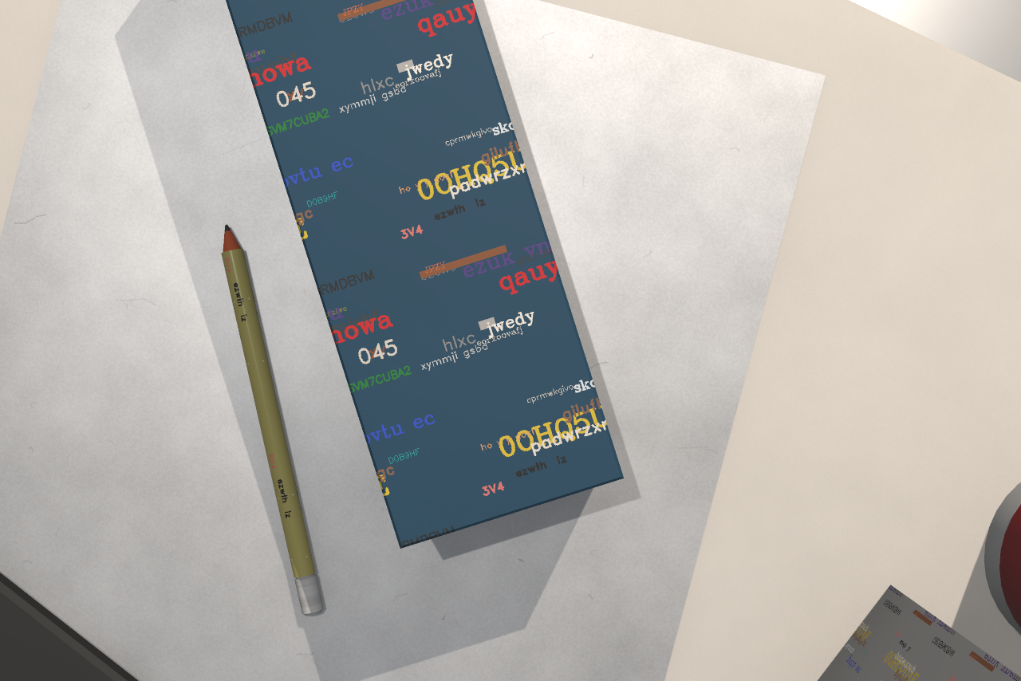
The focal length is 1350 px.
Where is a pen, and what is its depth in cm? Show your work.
Location: (271, 425)
Edges: (226, 225), (313, 614)
Size in pixels = √((313 - 226)² + (614 - 225)²) = 399 px
Physical size ≈ 13.4 cm
Distance = focal length · physical size / size in pixels = 1350 · 13.4 / 399 = 45.3 cm
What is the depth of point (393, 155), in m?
0.390
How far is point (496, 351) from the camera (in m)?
0.390
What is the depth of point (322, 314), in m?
0.457
